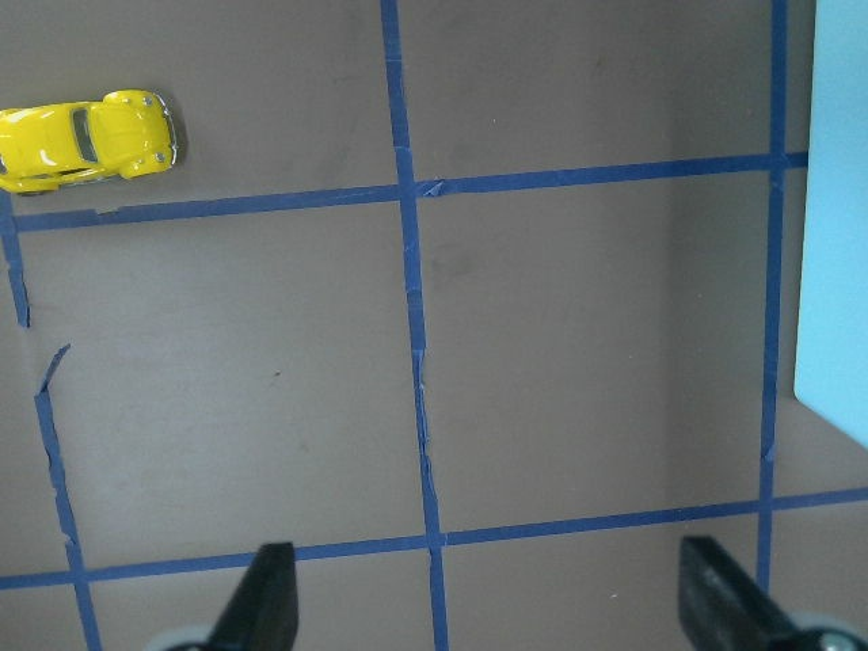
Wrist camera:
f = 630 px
Ignoring left-right and up-down, how far ahead of the fingers along the approach axis is the car (inches)? A rough figure will do. Just the number.
8
Exercise: find the lateral displacement from the fingertips to the car. (in inches) A rough figure will do. Just the number. Positive means left.
8
How much do I need to move up or down, in my own frame, to center the gripper on the car (inches)? A rough figure will do. Just the number. Positive means down.
-5
